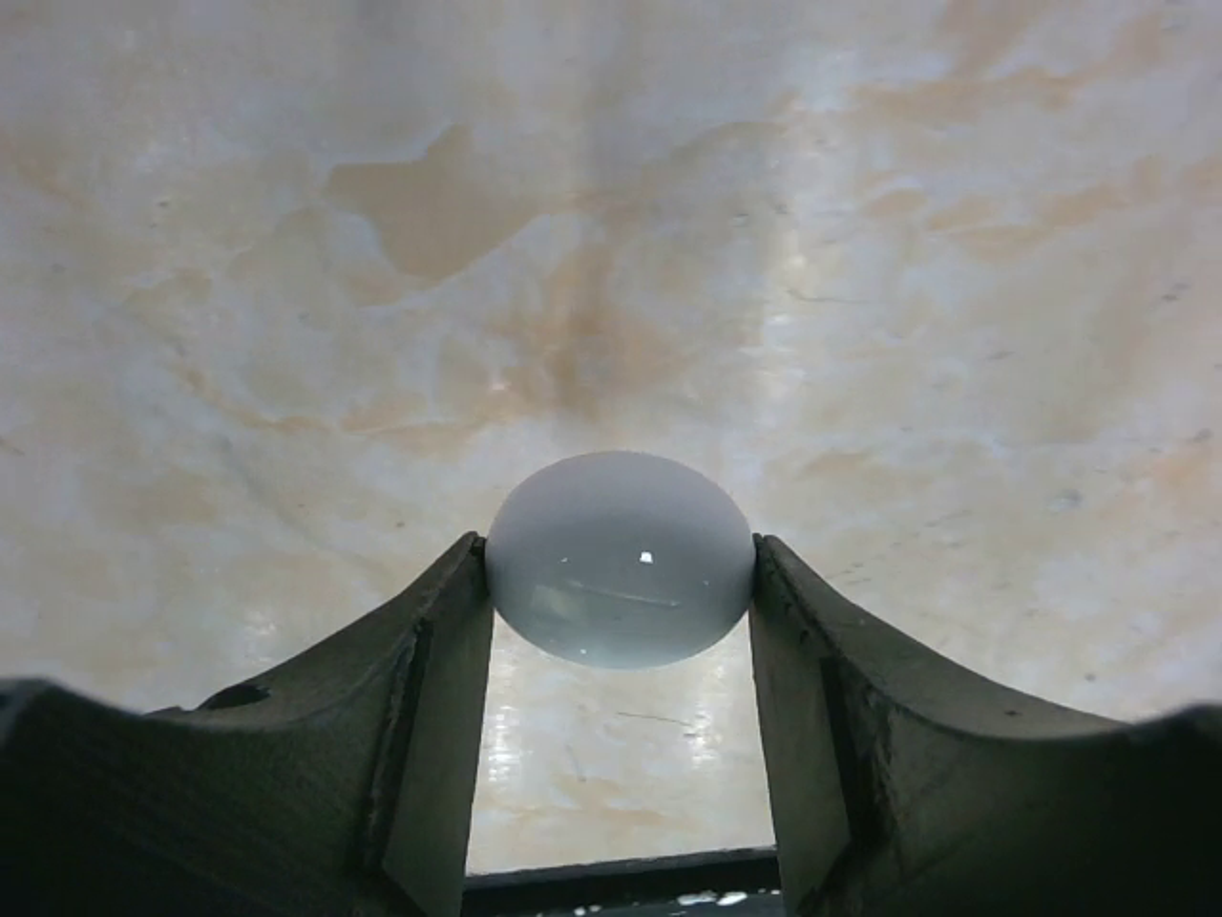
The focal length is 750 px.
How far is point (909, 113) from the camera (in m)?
0.163
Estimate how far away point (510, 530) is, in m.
0.131
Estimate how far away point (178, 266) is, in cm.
15.7
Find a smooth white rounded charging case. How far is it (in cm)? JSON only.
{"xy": [619, 558], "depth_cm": 12.5}
